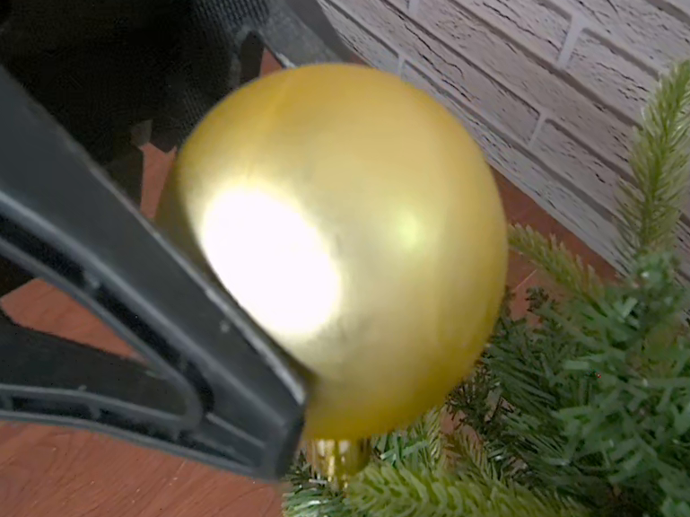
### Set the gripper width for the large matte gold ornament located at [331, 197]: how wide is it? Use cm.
4.5 cm

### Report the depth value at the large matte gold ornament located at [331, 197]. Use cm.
8.5 cm

